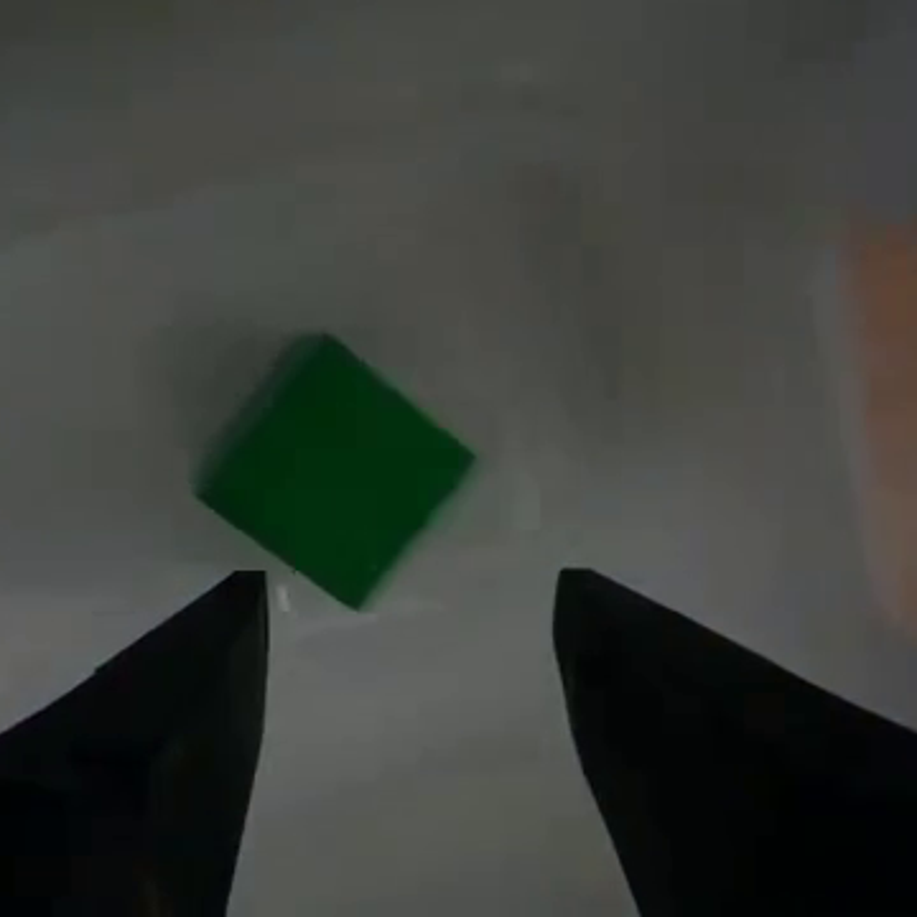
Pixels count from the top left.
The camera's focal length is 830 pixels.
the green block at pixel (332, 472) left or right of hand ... left
